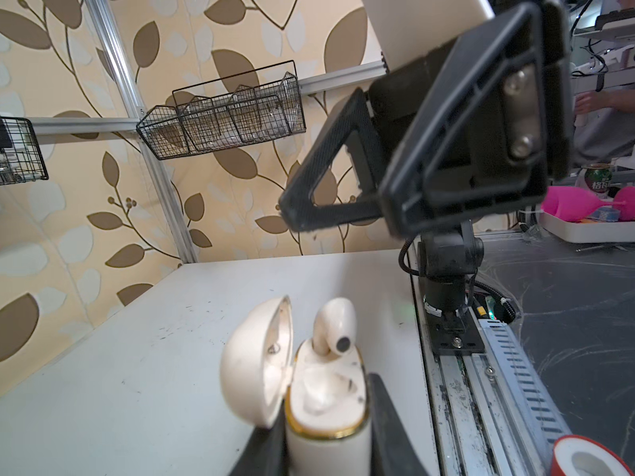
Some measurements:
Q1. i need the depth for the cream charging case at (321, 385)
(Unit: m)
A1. 0.075

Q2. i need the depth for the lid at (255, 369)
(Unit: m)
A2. 0.065

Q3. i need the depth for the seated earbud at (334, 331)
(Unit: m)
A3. 0.093

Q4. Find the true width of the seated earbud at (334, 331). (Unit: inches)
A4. 0.6

